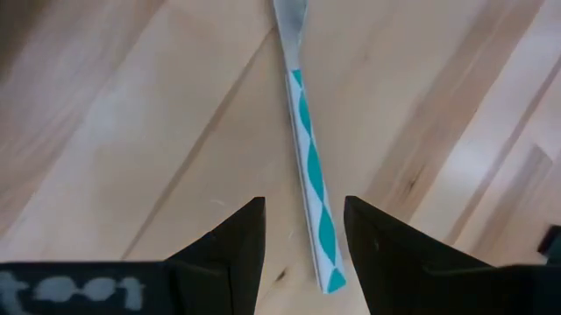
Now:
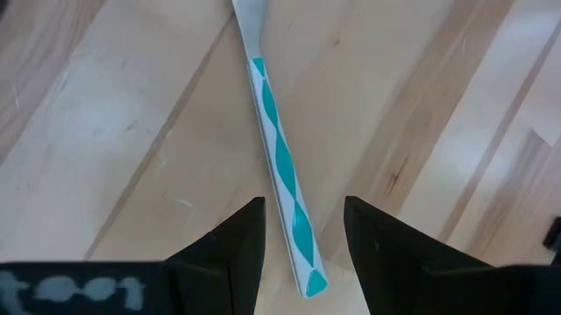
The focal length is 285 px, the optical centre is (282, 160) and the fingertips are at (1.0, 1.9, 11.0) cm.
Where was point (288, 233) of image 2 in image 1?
[313, 234]
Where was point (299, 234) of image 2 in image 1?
[324, 235]
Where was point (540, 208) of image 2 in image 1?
[538, 217]
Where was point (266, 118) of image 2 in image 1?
[301, 127]
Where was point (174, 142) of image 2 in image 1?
[215, 145]
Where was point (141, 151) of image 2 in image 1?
[183, 153]
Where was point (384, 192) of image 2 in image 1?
[400, 197]
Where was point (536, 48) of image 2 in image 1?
[548, 65]
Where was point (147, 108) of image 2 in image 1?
[187, 113]
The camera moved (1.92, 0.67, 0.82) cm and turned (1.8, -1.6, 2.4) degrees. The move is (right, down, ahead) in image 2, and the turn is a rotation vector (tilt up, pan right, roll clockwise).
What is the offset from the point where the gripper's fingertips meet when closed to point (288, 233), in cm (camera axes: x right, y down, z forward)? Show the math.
Same point in image 1: (313, 234)
Lens distortion: small
With the camera's turn undone = (313, 234) rotated by (-1.8, 1.6, -2.4) degrees = (325, 242)
Shift in x = 325 - 288 = 37 px
Pixels from centre = 325 - 282 = 43 px
Depth = (focal length · move right - pixels from centre · move ahead) / shift = (285 · 1.92 - 43 · 0.82) / 37 = (547.2 - 35.26) / 37 = 511.94 / 37 = 13.8 cm
Right of the camera = (x - centre x) · depth / focal length = (288 - 282) · 13.8 / 285 = 0.3 cm
Down from the camera = (y - centre y) · depth / focal length = (233 - 160) · 13.8 / 285 = 3.5 cm
From the fingertips = (right, down, depth) - fingertips = (0.3, 3.5, 13.8) - (1.0, 1.9, 11.0) = (-0.7, 1.6, 2.8) cm
Between the fingers? no
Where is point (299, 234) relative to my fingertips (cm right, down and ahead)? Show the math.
Same point in image 1: (324, 235)
Lens distortion: small
With the camera's turn undone = (324, 235) rotated by (-1.8, 1.6, -2.4) degrees = (336, 243)
Shift in x = 336 - 299 = 37 px
Pixels from centre = 336 - 282 = 54 px
Depth = (focal length · move right - pixels from centre · move ahead) / shift = (285 · 1.92 - 54 · 0.82) / 37 = (547.2 - 44.28) / 37 = 502.92 / 37 = 13.6 cm
Right of the camera = (x - centre x) · depth / focal length = (299 - 282) · 13.6 / 285 = 0.8 cm
Down from the camera = (y - centre y) · depth / focal length = (234 - 160) · 13.6 / 285 = 3.5 cm
From the fingertips = (right, down, depth) - fingertips = (0.8, 3.5, 13.6) - (1.0, 1.9, 11.0) = (-0.2, 1.6, 2.6) cm
Between the fingers? no
